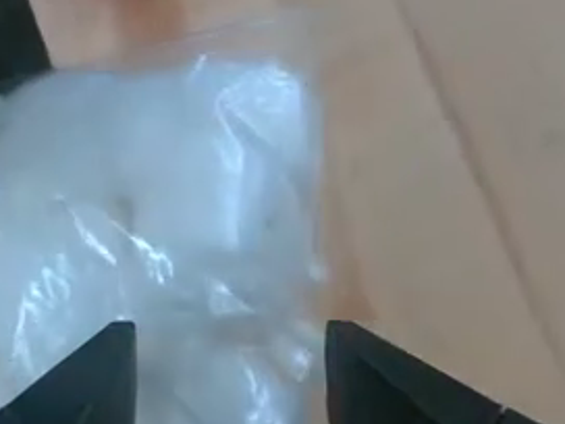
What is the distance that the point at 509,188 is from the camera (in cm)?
21.8

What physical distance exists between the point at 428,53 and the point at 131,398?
195mm

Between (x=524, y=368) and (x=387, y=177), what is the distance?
0.08m

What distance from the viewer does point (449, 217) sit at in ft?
0.73

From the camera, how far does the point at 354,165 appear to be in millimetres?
247

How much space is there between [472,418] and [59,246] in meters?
0.08

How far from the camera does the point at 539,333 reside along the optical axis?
0.20 m

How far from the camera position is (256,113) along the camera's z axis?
0.412 feet

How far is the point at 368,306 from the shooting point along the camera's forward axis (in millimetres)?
223

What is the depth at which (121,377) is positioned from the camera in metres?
0.08

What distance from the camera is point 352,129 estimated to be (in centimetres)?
25.3

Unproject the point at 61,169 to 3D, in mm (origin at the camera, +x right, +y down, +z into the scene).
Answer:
(-43, -8, 125)

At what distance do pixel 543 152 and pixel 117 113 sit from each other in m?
0.14

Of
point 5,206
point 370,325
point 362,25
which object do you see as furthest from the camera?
point 362,25

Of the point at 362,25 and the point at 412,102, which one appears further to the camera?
the point at 362,25

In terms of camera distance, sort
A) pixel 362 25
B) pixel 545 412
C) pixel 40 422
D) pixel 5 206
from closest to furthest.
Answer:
1. pixel 40 422
2. pixel 5 206
3. pixel 545 412
4. pixel 362 25

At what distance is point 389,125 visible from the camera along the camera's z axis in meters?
0.25

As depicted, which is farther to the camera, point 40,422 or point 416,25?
point 416,25

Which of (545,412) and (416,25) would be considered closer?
(545,412)

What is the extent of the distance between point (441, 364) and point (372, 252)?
0.04 m

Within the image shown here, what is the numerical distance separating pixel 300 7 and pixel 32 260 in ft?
0.66

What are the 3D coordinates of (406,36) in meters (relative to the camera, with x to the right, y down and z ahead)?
(0.044, -0.064, 0.259)

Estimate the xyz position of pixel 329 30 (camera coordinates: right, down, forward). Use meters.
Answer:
(0.017, -0.073, 0.278)
